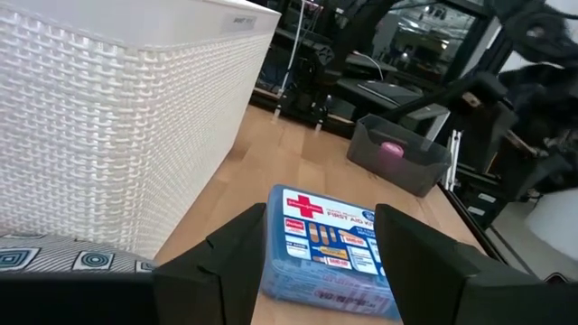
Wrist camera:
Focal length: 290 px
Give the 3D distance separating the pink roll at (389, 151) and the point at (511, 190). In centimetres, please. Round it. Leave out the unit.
31
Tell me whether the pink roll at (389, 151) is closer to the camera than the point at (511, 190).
no
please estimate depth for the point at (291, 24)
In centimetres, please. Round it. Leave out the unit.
148
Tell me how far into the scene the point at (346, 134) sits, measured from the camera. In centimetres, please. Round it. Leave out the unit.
84
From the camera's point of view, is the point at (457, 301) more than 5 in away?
no
